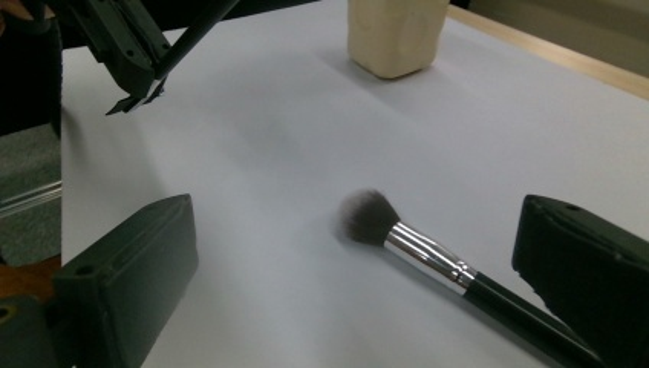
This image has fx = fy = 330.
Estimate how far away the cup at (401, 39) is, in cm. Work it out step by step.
Real size ≈ 9.4 cm
Opposite edges: (348, 39), (438, 39)
Size in the image = 438 - 348 = 90 px
Distance = focal length * real size / size in the image = 330 * 9.4 / 90 = 34.5 cm
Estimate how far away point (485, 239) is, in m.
0.213
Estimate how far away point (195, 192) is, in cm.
24.9
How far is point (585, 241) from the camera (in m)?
0.070
